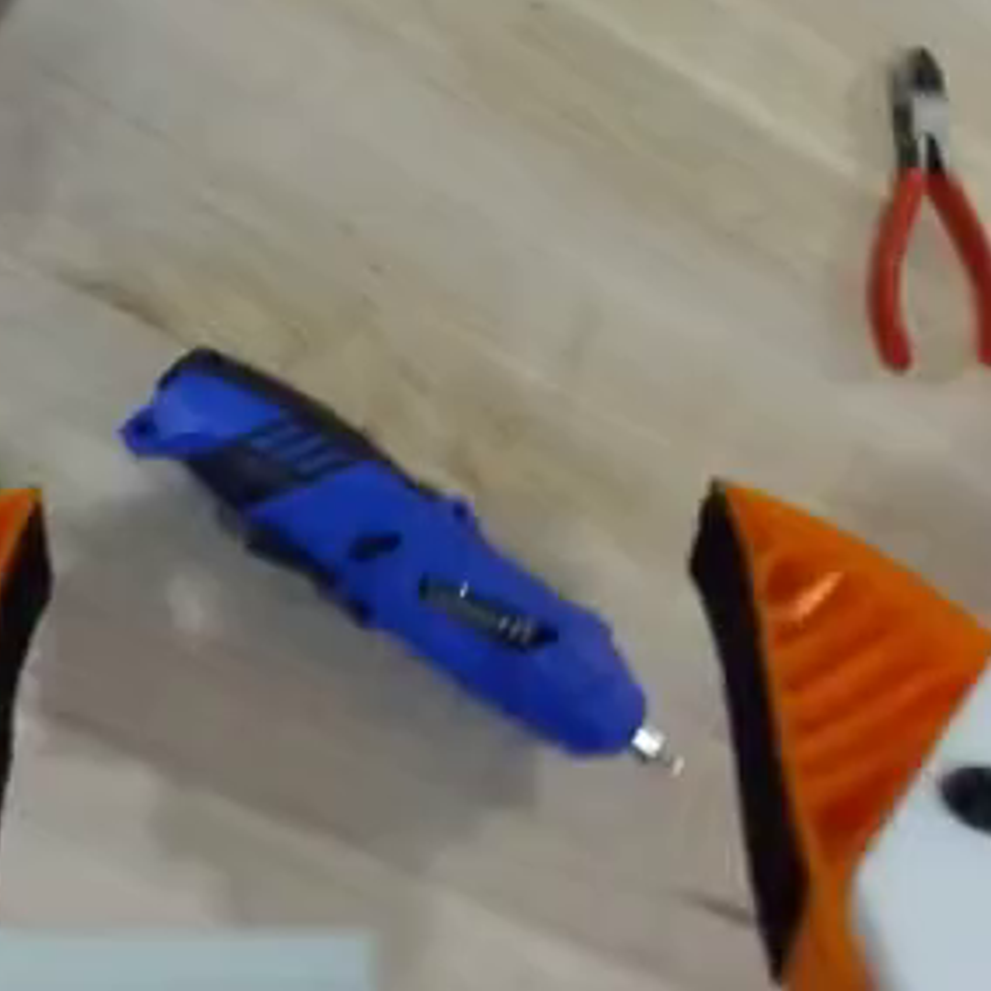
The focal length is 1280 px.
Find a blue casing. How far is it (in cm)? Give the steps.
Position in the image: (361, 528)
Edges: (159, 389), (644, 725)
Size in the image = sqrt((644 - 159)**2 + (725 - 389)**2) = 590 px
Actual size ~ 20.0 cm
Depth = focal length * actual size / size in the image = 1280 * 20.0 / 590 = 43.4 cm
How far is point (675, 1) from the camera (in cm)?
50.1
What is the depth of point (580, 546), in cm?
47.9
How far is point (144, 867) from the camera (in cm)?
43.6
